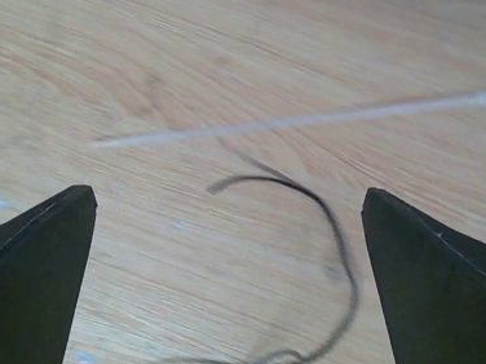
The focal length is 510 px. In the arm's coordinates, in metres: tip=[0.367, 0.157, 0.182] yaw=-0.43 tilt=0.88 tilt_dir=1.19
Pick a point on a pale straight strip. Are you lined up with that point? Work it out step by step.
Pale straight strip: at (482, 97)
Where the gripper would land if lowered vertically: (252, 169)
Offset right in the picture ≈ 0.145 m
Offset up in the picture ≈ 0.044 m
Picture right, in the arm's axes = (cos(yaw), sin(yaw)) = (cos(-0.43), sin(-0.43)) = (0.909, -0.417)
Picture up, in the arm's axes = (-sin(yaw), cos(yaw)) = (0.417, 0.909)
Move = offset right · picture right + offset up · picture up = 0.145 · (0.909, -0.417) + 0.044 · (0.417, 0.909) = (0.150, -0.020) m
Goal = tip + move = (0.367, 0.157) + (0.150, -0.020) = (0.517, 0.137) m
Length of the move = √(0.150² + (-0.020)²) = 0.151 m
Lined up (within 0.02 m)? 0.151 ≥ 0.02, so no
